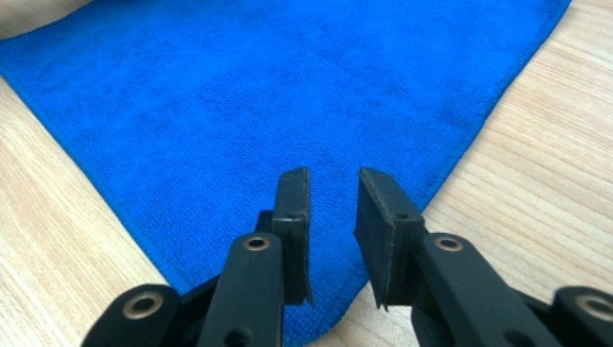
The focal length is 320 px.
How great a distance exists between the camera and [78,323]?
13.4 cm

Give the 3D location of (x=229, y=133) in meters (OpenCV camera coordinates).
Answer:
(-0.043, -0.022, 0.178)

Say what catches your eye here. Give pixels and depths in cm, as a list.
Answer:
- cloth [289, 87]: 19.2 cm

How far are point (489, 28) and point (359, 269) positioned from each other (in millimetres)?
182

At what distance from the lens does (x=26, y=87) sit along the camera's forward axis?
209mm

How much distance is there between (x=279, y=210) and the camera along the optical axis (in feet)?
0.257

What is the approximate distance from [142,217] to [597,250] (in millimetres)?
207

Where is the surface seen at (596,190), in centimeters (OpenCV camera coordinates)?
(13.6, 0.8, 14.6)

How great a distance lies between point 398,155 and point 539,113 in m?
0.084

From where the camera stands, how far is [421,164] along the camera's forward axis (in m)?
0.159

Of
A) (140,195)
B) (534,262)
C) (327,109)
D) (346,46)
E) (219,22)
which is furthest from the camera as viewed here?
(219,22)

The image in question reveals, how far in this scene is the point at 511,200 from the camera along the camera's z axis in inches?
5.81

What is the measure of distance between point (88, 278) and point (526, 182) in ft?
0.692

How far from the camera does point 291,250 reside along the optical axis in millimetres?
76

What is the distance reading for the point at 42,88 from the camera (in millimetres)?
207

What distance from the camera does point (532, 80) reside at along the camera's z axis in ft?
0.598

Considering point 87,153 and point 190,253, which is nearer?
point 190,253
